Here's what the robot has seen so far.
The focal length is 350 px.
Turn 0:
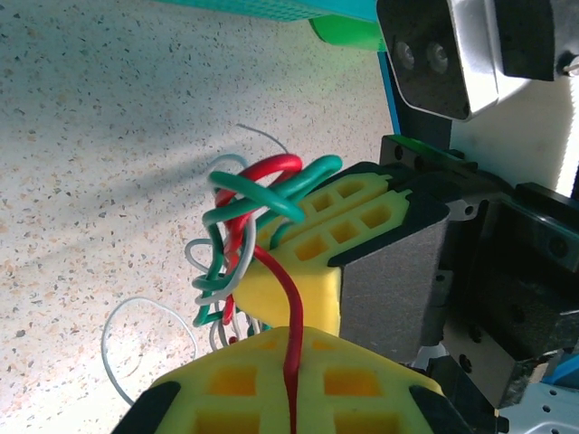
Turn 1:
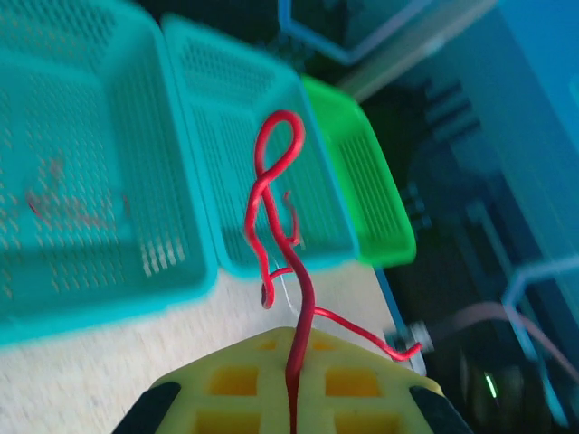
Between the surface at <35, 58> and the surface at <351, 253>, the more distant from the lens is the surface at <351, 253>.
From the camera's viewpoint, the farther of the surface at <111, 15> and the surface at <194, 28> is the surface at <194, 28>.
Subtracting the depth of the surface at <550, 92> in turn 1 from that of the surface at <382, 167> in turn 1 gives 18 centimeters.
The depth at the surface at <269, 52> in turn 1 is 64 centimeters.
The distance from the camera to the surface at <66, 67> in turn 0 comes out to 19 centimeters.
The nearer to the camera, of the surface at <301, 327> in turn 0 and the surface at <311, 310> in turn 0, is the surface at <301, 327> in turn 0.
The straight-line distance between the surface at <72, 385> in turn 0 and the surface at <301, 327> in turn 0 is 17 centimeters.
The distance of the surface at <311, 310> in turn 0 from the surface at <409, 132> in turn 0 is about 57 centimeters.
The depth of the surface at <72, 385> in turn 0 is 19 centimeters.
